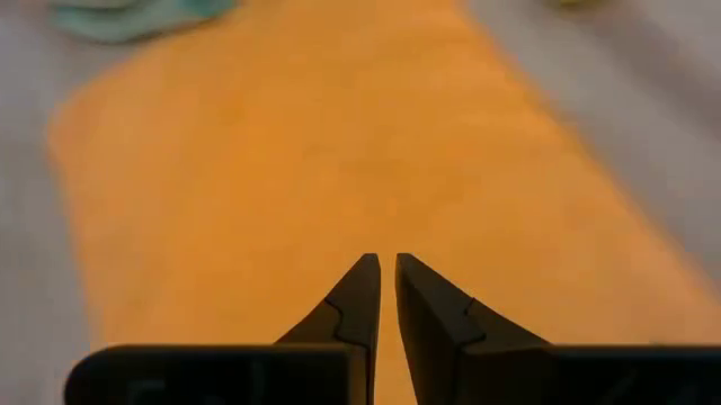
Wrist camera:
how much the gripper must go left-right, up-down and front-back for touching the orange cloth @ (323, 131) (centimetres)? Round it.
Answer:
3 centimeters to the left, 2 centimeters up, 13 centimeters forward
